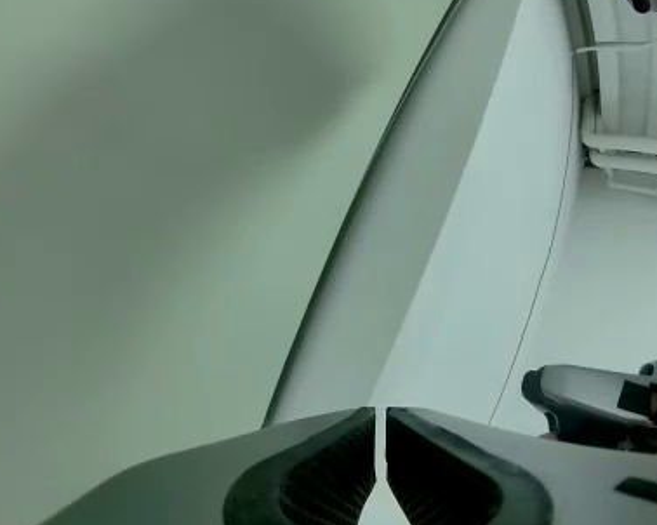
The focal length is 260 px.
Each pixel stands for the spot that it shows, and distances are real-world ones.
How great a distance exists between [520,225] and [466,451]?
62.7 centimetres

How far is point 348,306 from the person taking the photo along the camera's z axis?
390 mm

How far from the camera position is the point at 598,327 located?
3.135ft

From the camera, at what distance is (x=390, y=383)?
31.8 centimetres

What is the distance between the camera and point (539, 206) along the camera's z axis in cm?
60.4

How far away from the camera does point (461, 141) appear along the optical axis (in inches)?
13.47

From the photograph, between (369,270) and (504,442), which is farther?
(369,270)

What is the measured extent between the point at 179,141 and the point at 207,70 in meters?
0.09

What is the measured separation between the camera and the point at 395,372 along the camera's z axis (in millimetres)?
319

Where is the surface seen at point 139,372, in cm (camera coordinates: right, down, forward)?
(-23.6, 12.9, 28.3)

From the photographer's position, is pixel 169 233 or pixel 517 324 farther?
pixel 517 324

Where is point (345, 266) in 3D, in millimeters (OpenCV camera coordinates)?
(26, 7, 427)

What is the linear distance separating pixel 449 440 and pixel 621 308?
1766 millimetres

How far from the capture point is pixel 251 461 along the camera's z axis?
6.5cm

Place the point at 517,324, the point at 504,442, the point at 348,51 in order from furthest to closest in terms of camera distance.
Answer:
the point at 517,324 → the point at 348,51 → the point at 504,442

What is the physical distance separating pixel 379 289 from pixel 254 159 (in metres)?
0.24

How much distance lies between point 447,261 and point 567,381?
0.787ft

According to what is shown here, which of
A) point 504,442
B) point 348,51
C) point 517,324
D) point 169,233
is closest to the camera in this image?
point 504,442

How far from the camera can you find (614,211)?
3.447ft

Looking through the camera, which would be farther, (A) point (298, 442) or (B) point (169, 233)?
(B) point (169, 233)

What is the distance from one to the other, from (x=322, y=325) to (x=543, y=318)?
1162 mm

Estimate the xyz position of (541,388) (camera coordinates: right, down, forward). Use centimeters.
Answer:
(13.3, 8.1, 12.3)

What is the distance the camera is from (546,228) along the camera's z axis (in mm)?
703
